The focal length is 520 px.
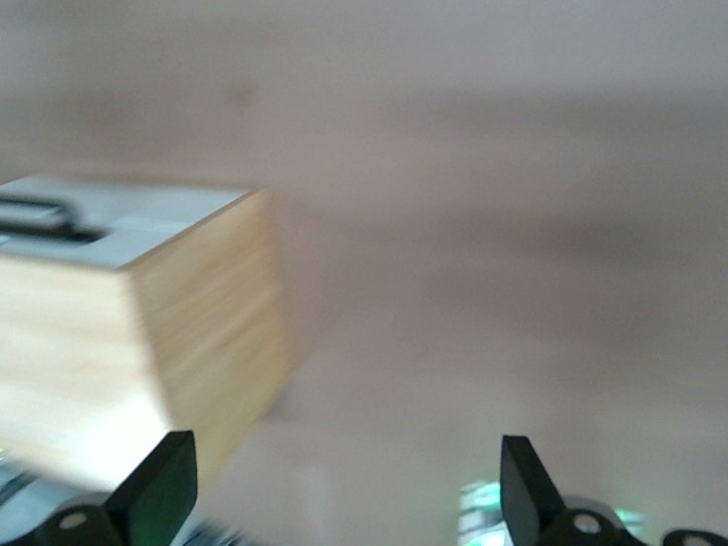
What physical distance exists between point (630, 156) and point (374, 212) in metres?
0.24

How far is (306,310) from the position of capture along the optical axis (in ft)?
2.03

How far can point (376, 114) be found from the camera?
48.0cm

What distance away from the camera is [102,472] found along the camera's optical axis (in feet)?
1.75

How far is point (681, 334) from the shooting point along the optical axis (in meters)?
0.47

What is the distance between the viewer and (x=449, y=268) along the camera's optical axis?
527mm

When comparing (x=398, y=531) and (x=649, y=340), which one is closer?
(x=649, y=340)

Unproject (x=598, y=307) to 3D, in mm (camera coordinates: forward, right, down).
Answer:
(490, 226, 34)

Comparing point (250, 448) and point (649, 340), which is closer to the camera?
point (649, 340)

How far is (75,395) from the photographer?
490 mm

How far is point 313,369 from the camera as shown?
2.159ft

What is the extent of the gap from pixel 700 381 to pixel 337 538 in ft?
1.86

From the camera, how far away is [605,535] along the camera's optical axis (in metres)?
0.10

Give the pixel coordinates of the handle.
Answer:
(18,213)

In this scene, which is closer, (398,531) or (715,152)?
(715,152)

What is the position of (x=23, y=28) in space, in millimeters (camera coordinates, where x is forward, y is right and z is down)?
(575, -375, -269)

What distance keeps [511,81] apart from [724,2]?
0.518 ft

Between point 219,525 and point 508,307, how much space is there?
67.0 centimetres
